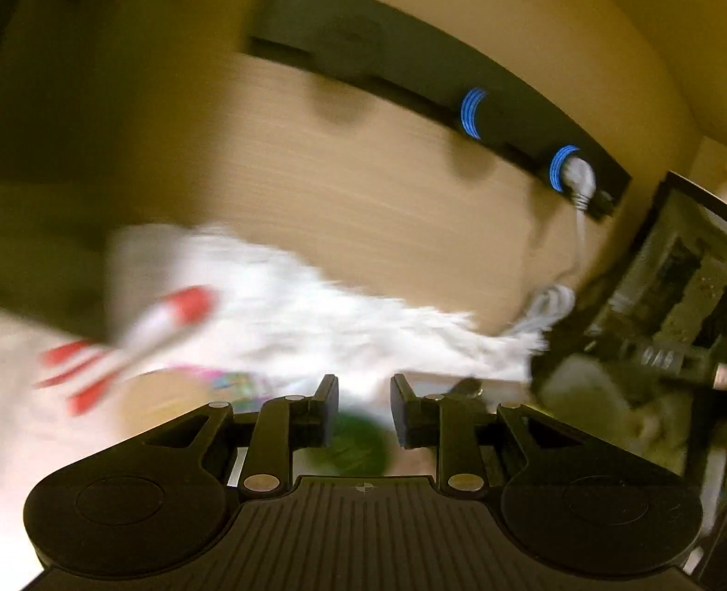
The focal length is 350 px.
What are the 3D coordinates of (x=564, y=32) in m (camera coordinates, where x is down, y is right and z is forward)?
(-0.291, 0.219, 0.250)

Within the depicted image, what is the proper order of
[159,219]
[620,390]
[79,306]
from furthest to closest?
1. [620,390]
2. [159,219]
3. [79,306]

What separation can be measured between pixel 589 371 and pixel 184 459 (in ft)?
1.569

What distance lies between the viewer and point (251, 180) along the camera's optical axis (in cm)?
30.0

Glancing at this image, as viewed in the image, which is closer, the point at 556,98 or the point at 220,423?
the point at 220,423

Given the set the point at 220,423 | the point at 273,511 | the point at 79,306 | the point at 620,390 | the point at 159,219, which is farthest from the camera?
the point at 620,390

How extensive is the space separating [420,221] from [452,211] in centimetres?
4.0

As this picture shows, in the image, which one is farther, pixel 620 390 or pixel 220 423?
pixel 620 390

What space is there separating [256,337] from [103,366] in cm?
15.8

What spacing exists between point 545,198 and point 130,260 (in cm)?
47.3

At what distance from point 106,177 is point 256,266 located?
17.7cm

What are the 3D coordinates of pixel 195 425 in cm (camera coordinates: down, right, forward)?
(3.3, -4.4, 7.8)

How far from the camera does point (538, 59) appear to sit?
271 mm

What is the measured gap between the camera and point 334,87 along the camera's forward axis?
26.8 cm

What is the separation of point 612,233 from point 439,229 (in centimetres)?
31.8

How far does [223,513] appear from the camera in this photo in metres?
0.050

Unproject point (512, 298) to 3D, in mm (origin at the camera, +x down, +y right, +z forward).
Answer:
(4, 220, 485)

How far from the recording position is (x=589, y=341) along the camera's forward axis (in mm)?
402

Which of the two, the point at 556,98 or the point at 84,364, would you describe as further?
the point at 556,98

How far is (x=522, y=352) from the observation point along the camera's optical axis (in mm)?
469

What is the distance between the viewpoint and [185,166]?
27.1 centimetres

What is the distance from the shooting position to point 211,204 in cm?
30.0

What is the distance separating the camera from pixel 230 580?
35 millimetres
